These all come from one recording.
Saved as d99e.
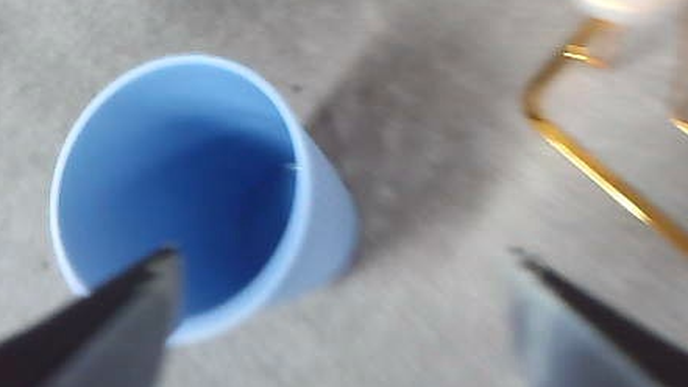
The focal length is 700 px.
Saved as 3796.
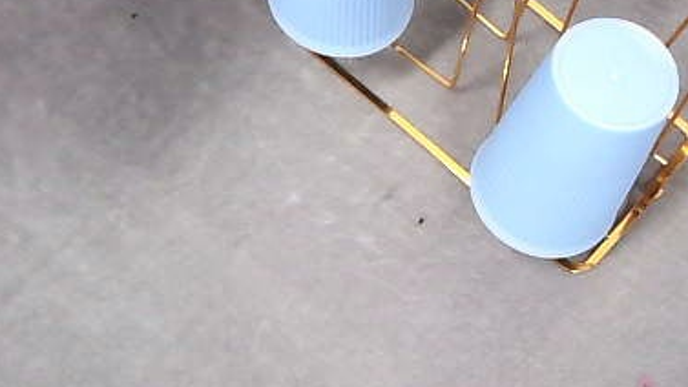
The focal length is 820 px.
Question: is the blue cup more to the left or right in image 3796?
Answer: right

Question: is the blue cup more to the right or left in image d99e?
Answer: left

